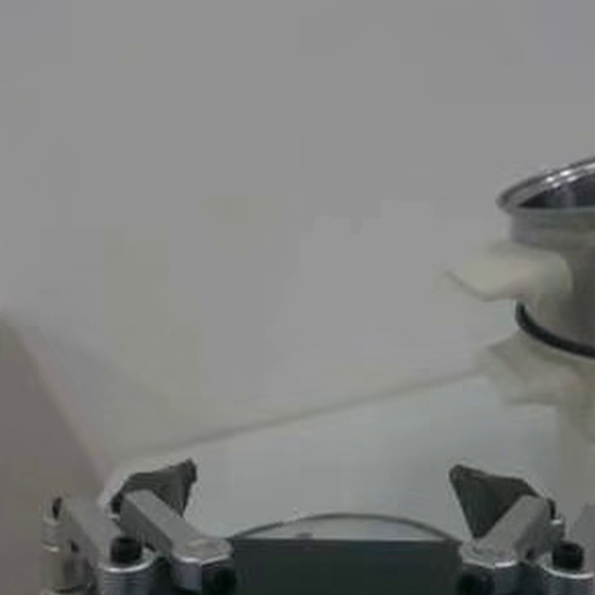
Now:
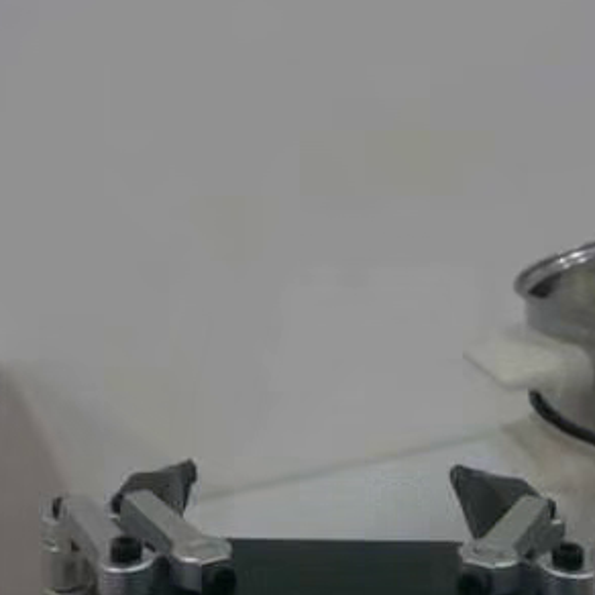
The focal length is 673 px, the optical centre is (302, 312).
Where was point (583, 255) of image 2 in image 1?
[573, 173]
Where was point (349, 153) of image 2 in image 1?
[341, 85]
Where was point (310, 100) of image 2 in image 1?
[299, 31]
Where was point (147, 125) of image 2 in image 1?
[134, 63]
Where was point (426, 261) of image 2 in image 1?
[423, 194]
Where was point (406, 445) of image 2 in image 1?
[408, 381]
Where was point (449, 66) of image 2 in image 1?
out of view
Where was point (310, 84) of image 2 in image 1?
[298, 14]
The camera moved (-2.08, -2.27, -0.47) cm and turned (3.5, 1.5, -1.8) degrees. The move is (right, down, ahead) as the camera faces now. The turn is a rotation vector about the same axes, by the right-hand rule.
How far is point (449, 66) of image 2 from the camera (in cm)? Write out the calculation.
In image 1: out of view, so can't triangulate
Depth ~ 67.6 cm
